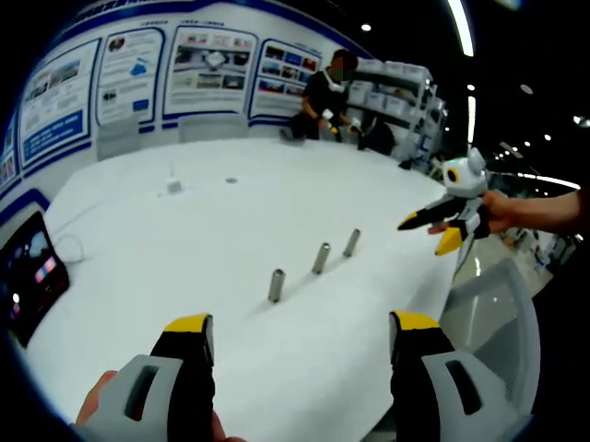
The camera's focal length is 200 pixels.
<question>Can you tell me whether the surface at (147, 169) or the surface at (357, 92) is closer to the camera?</question>
<answer>The surface at (147, 169)</answer>
<question>Give me the depth of the surface at (439, 122).</question>
<answer>2306 mm</answer>
<question>How long would a straight line from the surface at (439, 122) to the surface at (281, 304) be?</question>
<answer>3654 mm</answer>
<question>Any idea how far the surface at (147, 169) is from the surface at (449, 309)?</question>
<answer>943 mm</answer>
<question>Please report how much more distance separates the camera from the surface at (213, 81) than from the surface at (281, 304).</question>
<answer>1243 mm</answer>
<question>Which is closer: the surface at (227, 299), the surface at (449, 309)?</question>
<answer>The surface at (227, 299)</answer>
<question>What is the distance between the surface at (213, 81) and the surface at (357, 92), measured point to point?</question>
<answer>1943 mm</answer>
